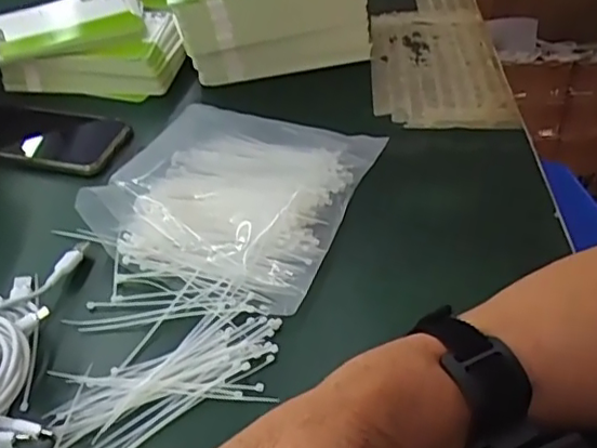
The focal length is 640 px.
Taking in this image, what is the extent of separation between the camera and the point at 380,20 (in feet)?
2.281

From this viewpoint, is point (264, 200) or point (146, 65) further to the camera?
point (146, 65)

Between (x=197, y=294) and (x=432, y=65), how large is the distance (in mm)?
347

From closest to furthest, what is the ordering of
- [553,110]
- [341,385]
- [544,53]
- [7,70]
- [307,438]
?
[307,438], [341,385], [7,70], [553,110], [544,53]

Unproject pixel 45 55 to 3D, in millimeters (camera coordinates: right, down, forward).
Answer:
(-239, -159, 604)

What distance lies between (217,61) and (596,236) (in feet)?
1.660

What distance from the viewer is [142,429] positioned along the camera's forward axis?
14.69 inches

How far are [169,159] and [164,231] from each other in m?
0.105

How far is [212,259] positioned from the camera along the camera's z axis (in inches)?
17.65

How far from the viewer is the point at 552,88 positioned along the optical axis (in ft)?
3.669

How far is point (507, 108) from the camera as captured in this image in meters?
0.570

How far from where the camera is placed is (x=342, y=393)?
26.9cm

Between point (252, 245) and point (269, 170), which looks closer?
point (252, 245)

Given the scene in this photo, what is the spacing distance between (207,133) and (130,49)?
114mm

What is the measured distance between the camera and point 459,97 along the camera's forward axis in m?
0.590

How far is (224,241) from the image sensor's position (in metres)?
0.458

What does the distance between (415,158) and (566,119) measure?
2.491 ft

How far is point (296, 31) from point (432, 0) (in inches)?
9.25

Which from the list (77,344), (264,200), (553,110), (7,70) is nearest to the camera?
(77,344)

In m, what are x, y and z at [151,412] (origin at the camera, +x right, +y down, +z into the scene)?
(-0.086, 0.111, 0.376)

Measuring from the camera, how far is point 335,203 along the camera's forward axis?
0.484 metres

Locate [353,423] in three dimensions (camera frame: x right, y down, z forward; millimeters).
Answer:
(22, 81, 259)

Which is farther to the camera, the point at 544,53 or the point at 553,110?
the point at 544,53
